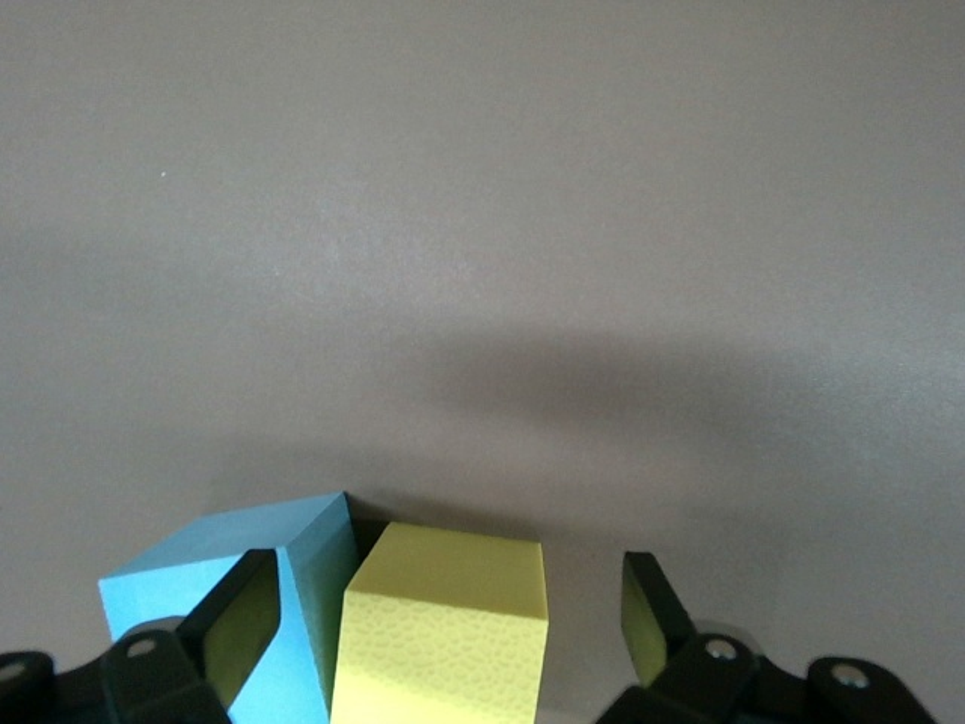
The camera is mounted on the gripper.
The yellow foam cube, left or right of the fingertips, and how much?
0.2 cm to the left
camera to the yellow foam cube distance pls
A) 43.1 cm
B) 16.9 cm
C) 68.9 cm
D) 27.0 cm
B)
